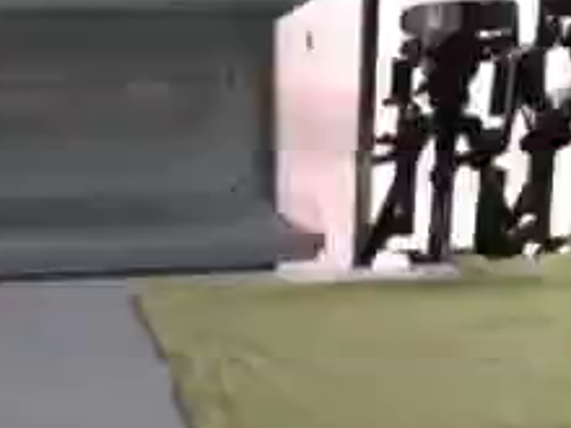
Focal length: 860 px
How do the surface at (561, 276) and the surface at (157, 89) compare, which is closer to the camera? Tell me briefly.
The surface at (561, 276) is in front.
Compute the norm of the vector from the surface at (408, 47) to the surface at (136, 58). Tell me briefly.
Roughly 0.45 meters in a straight line.
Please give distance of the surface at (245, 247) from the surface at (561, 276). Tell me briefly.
It comes to 0.52 meters.
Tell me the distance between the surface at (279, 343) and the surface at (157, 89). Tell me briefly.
Just about 1.01 meters.
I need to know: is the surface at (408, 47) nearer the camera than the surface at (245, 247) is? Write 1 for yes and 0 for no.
0
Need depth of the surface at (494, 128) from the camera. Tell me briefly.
Somewhere near 1.36 meters.
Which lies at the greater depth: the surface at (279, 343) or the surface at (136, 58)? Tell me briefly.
The surface at (136, 58) is more distant.
